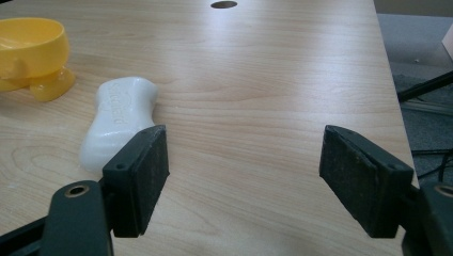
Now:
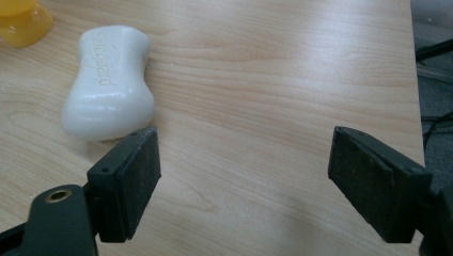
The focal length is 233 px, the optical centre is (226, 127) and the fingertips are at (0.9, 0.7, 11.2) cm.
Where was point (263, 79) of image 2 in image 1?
[258, 114]
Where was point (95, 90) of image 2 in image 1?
[109, 128]
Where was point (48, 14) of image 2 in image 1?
[71, 74]
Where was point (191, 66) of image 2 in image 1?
[194, 107]
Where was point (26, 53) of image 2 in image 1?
[50, 106]
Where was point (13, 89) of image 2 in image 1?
[37, 135]
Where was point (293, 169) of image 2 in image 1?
[291, 191]
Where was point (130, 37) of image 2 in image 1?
[141, 85]
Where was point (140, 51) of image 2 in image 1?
[149, 96]
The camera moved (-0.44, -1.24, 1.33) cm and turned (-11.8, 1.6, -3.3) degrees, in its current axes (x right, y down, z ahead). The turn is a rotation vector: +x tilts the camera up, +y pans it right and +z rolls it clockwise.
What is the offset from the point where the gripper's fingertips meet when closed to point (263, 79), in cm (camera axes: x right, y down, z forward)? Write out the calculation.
Same point in image 1: (258, 114)
Lens distortion: small
With the camera's turn undone = (258, 114) rotated by (11.8, -1.6, 3.3) degrees = (254, 67)
Shift in y = 67 - 79 = -12 px
Pixels from centre = 67 - 127 = -60 px
Depth = (focal length × move down - pixels from centre × move ahead) / shift = (233 × (-1.24) - (-60) × 1.33) / (-12) = (-288.92 - (-79.8)) / (-12) = -209.12 / (-12) = 17.4 cm
Right of the camera = (x - centre x) × depth / focal length = (263 - 226) × 17.4 / 233 = 2.8 cm
Down from the camera = (y - centre y) × depth / focal length = (79 - 127) × 17.4 / 233 = -3.6 cm
Offset = (right, down, depth) - fingertips = (2.8, -3.6, 17.4) - (0.9, 0.7, 11.2) = (1.9, -4.3, 6.2) cm
Is that point where the fingertips would close? no
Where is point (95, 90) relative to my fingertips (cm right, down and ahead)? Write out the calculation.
Same point in image 1: (109, 128)
Lens distortion: small
With the camera's turn undone = (109, 128) rotated by (11.8, -1.6, 3.3) degrees = (99, 72)
Shift in y = 72 - 90 = -18 px
Pixels from centre = 72 - 127 = -55 px
Depth = (focal length × move down - pixels from centre × move ahead) / shift = (233 × (-1.24) - (-55) × 1.33) / (-18) = (-288.92 - (-73.15)) / (-18) = -215.77 / (-18) = 12.0 cm
Right of the camera = (x - centre x) × depth / focal length = (95 - 226) × 12.0 / 233 = -6.7 cm
Down from the camera = (y - centre y) × depth / focal length = (90 - 127) × 12.0 / 233 = -1.9 cm
Offset = (right, down, depth) - fingertips = (-6.7, -1.9, 12.0) - (0.9, 0.7, 11.2) = (-7.6, -2.6, 0.8) cm
Is that point where the fingertips would close? no
